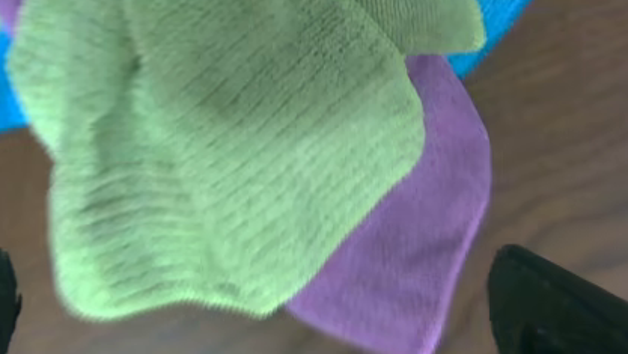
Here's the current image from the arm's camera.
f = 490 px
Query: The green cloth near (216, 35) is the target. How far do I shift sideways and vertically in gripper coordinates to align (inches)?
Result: 0.4 in left, 0.8 in up
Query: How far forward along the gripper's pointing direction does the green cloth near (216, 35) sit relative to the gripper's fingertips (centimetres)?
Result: about 10.1 cm
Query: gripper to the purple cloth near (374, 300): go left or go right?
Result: right
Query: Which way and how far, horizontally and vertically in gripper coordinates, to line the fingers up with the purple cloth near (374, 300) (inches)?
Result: 2.2 in right, 3.6 in down
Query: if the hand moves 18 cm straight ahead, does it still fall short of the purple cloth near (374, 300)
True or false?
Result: false
